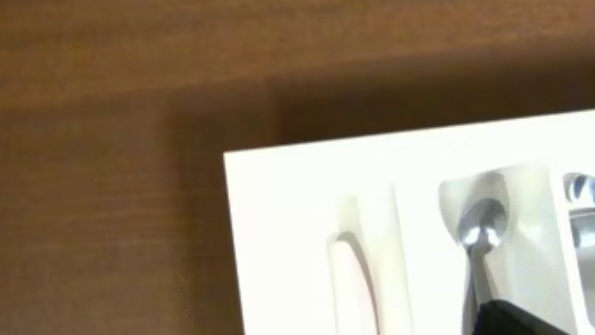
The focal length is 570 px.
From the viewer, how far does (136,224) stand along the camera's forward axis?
36.2cm

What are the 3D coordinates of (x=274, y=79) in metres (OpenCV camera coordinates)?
(-0.016, -0.058, 0.373)

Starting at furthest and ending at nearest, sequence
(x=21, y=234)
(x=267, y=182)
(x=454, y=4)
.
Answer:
(x=454, y=4) → (x=21, y=234) → (x=267, y=182)

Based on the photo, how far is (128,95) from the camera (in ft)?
1.202

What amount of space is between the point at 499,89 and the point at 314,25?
0.124 metres

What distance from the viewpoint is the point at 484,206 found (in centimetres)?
36.9

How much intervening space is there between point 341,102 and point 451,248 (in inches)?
4.48

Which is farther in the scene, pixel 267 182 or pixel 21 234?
pixel 21 234

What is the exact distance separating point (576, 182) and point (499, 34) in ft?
0.336

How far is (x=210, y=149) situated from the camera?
0.368 metres

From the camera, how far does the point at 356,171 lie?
1.068ft

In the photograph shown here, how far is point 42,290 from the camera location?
0.356m

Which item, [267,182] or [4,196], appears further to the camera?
[4,196]

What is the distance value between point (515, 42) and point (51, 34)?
307 mm

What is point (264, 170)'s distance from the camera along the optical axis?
32.2 cm

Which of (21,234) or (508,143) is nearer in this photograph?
(508,143)

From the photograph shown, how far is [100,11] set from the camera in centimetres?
36.8

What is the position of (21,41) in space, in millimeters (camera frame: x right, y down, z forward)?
(-190, -87, 363)

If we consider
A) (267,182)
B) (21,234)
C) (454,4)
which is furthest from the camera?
(454,4)

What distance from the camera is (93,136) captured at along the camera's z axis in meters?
0.363

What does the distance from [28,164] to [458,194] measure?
280 mm

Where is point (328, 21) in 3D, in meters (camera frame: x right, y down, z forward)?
(0.019, -0.096, 0.377)

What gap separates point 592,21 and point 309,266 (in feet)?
0.780
